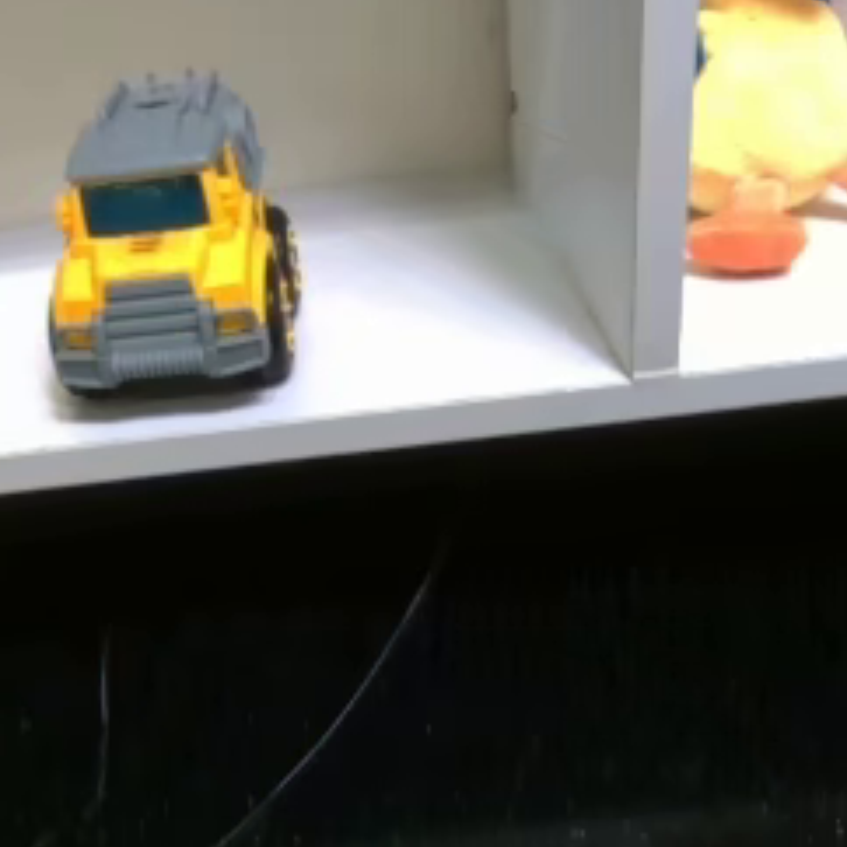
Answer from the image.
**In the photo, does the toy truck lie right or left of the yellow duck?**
Left.

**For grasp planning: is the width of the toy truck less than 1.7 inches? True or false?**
False.

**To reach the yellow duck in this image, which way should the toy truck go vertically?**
Up.

